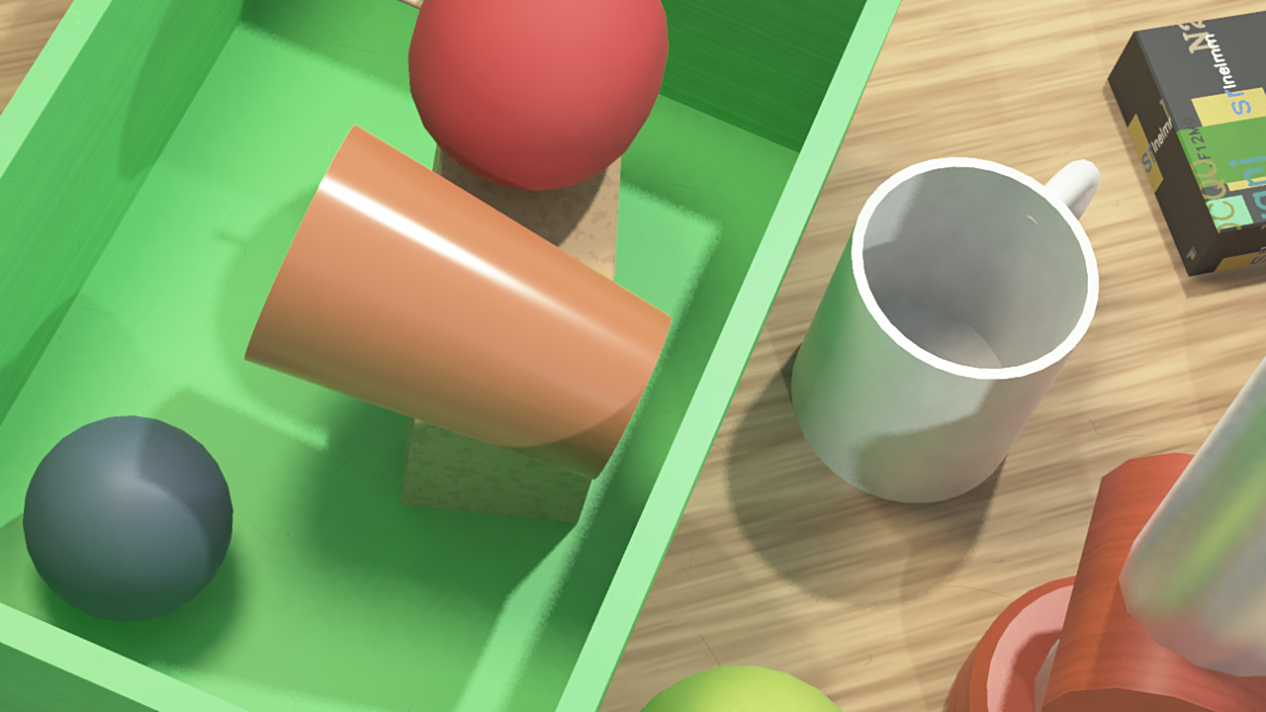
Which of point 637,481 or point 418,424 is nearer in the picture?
point 418,424

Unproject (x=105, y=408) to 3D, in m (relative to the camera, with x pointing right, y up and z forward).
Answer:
(-0.154, -0.015, 0.770)

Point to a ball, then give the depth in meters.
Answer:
[128, 518], 0.697 meters

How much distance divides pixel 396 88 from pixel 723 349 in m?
0.206

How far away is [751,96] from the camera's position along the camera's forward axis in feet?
2.730

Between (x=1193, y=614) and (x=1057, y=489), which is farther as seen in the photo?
(x=1057, y=489)

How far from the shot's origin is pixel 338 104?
2.722ft

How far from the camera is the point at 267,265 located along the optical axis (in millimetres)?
800

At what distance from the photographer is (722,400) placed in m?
0.669

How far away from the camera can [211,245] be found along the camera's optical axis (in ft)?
2.624

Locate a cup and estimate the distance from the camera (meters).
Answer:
[455, 314], 0.671 meters

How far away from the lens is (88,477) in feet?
2.297

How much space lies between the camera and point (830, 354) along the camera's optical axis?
76.5 centimetres

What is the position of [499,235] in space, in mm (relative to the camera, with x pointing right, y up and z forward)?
(-34, 31, 683)

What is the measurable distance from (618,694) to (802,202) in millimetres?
157

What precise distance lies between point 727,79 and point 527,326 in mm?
183

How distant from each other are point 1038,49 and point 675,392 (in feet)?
0.615

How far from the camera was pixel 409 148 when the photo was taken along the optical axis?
0.826 meters

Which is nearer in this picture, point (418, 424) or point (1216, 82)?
point (418, 424)
